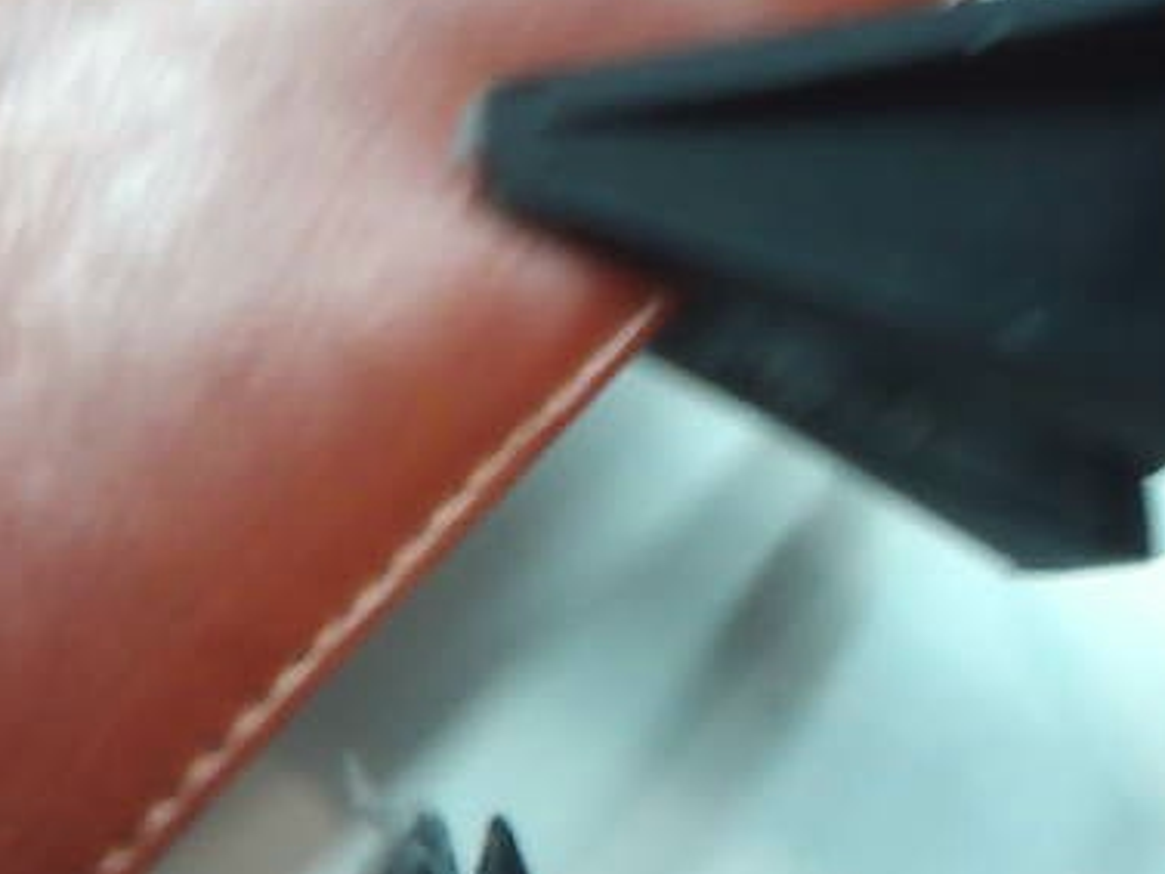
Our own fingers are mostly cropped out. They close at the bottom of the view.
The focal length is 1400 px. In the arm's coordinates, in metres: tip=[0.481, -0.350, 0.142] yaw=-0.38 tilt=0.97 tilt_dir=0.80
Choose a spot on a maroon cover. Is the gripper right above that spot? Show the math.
Maroon cover: pixel (41, 242)
Where the gripper would land: (140, 845)
Error right in the image ≈ -0.031 m
Error up in the image ≈ 0.045 m
Image right, in the arm's axes = (cos(yaw), sin(yaw)) = (cos(-0.38), sin(-0.38)) = (0.929, -0.371)
Image up, in the arm's axes = (-sin(yaw), cos(yaw)) = (0.371, 0.929)
Move = error right × image right + error up × image up = -0.031 × (0.929, -0.371) + 0.045 × (0.371, 0.929) = (-0.012, 0.053) m
Goal = tip + move = (0.481, -0.350) + (-0.012, 0.053) = (0.469, -0.297) m
Length of the move = √((-0.012)² + 0.053²) = 0.054 m
Lined up (within 0.02 m)? 0.054 ≥ 0.02, so no
